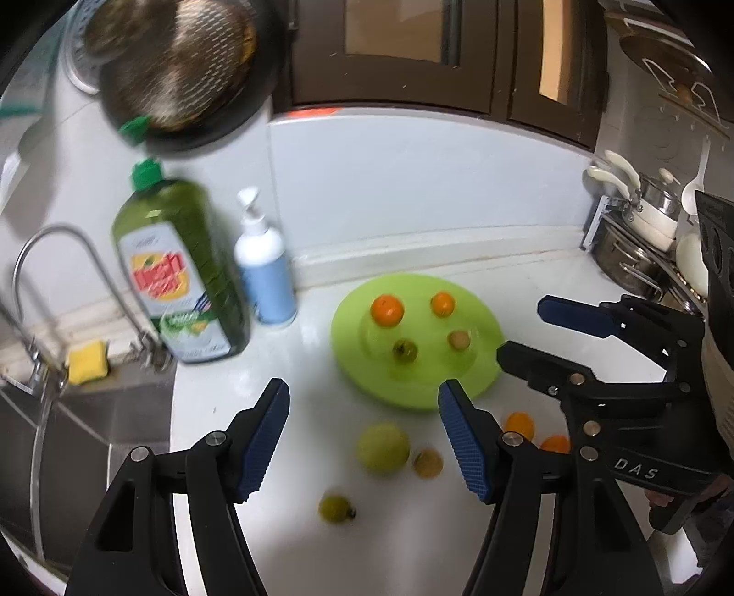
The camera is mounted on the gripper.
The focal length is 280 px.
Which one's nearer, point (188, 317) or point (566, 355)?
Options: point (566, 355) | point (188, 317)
point (188, 317)
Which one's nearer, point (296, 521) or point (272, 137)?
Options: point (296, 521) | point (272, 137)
point (296, 521)
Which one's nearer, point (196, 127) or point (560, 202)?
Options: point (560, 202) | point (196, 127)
point (196, 127)
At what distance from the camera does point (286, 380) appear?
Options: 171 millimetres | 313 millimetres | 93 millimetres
313 millimetres
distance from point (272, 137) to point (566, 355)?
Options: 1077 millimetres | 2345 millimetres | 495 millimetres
495 millimetres
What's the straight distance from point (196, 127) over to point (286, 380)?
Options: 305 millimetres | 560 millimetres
305 millimetres
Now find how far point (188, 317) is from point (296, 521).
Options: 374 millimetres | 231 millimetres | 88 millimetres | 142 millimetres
231 millimetres
